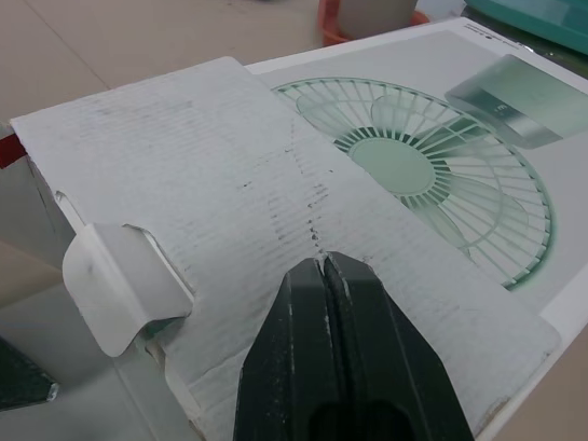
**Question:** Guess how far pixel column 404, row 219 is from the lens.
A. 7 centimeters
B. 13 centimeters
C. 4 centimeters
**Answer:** B.

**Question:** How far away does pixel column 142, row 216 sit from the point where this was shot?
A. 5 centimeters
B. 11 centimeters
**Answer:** B.

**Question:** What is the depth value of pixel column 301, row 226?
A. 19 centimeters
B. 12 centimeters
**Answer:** B.

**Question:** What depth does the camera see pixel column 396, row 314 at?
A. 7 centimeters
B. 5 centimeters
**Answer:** A.

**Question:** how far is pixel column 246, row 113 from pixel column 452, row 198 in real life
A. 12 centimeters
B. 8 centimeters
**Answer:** B.

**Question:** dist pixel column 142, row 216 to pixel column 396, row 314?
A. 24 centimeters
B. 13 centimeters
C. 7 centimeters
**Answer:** C.

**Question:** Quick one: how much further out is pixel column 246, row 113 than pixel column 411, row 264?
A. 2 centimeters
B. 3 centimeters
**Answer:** B.

